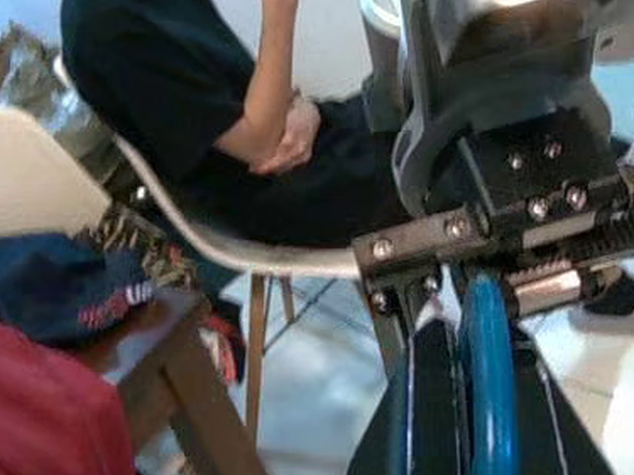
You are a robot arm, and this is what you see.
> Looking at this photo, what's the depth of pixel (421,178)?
approximately 19.5 centimetres
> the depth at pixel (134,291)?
approximately 55.5 centimetres
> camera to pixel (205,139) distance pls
approximately 97.2 centimetres
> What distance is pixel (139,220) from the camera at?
approximately 102.7 centimetres
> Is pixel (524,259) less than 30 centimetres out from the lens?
yes
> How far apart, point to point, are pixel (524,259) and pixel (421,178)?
approximately 4.4 centimetres
